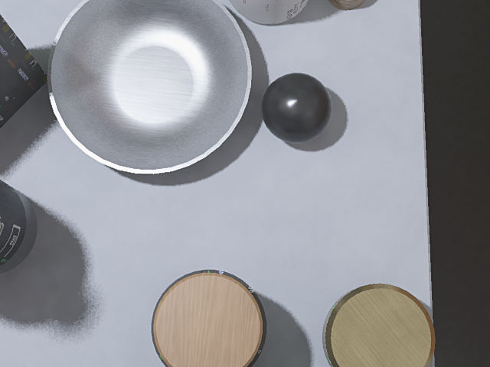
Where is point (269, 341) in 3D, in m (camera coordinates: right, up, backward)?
(0.020, -0.127, -0.745)

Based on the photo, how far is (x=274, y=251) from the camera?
75.6 cm

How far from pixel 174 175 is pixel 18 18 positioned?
0.189 metres

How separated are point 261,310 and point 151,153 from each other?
16.8cm

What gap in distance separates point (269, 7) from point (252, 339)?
26.6cm

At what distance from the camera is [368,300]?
71.6 cm

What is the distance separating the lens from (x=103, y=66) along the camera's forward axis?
77.4 centimetres

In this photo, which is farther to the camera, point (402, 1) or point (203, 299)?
point (402, 1)

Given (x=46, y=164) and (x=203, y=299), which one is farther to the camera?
(x=46, y=164)

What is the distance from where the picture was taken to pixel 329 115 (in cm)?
73.4

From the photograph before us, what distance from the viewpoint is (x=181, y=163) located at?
28.73 inches

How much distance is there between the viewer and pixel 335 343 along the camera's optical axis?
27.97 inches

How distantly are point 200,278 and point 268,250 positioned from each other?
11.6 cm

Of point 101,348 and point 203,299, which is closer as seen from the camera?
point 203,299

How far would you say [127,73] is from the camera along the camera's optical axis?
774 millimetres

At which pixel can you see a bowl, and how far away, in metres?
(149, 81), 0.773 metres

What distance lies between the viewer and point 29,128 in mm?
770

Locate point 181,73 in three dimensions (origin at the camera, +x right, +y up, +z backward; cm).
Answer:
(-5.3, 9.2, -77.4)
